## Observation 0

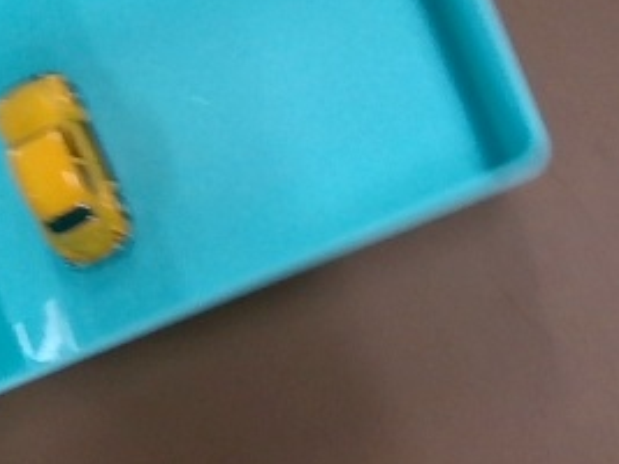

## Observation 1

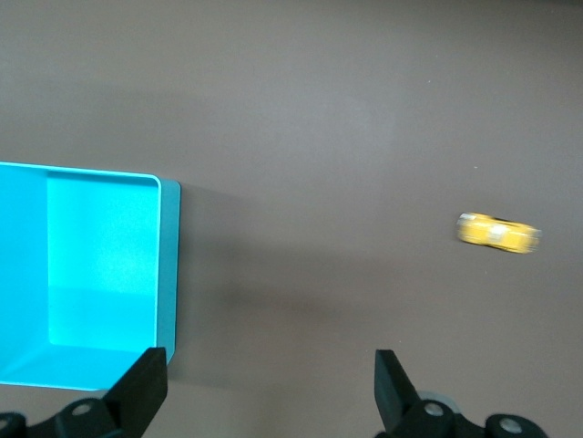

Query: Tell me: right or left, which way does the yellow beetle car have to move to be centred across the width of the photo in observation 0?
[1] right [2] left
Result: 1
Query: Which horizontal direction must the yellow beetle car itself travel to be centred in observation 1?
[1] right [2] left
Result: 2
